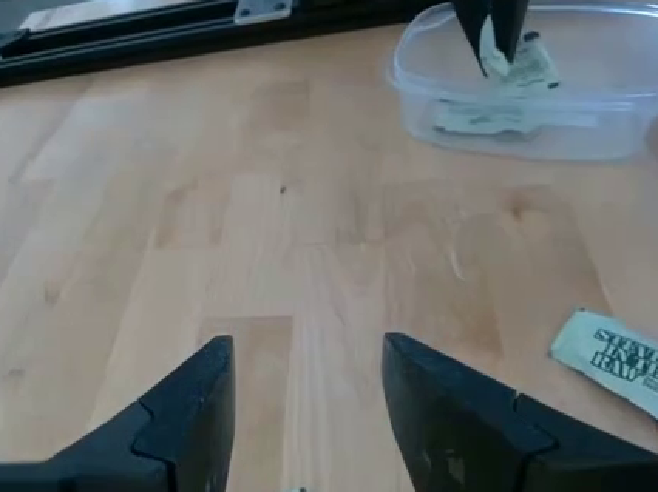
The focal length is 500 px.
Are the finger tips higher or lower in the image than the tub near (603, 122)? Lower
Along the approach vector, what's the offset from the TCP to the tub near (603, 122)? 197 mm
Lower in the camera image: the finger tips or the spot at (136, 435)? The spot at (136, 435)
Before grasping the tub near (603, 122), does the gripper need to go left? No
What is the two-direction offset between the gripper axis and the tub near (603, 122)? 185 mm to the right, 34 mm up
